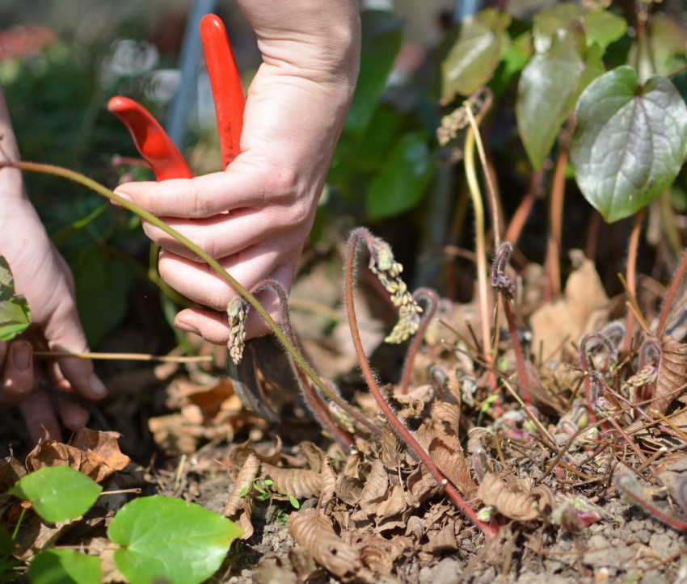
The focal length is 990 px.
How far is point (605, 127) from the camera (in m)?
0.505
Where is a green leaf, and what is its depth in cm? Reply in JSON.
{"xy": [553, 90], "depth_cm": 53.0}
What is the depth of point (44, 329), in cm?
48.4
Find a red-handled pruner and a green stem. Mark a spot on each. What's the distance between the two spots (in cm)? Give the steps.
Red-handled pruner: pixel (222, 100), depth: about 45.2 cm
Green stem: pixel (196, 251), depth: about 41.4 cm
Gap in the image plane: about 7.1 cm
Depth gap = 45.2 - 41.4 = 3.8 cm
Distance = sqrt(gap in the image plane^2 + depth gap^2) = sqrt(7.1^2 + 3.8^2) = 8.1 cm
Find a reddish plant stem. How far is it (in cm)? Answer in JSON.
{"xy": [388, 409], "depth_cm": 43.5}
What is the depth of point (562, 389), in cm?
50.2
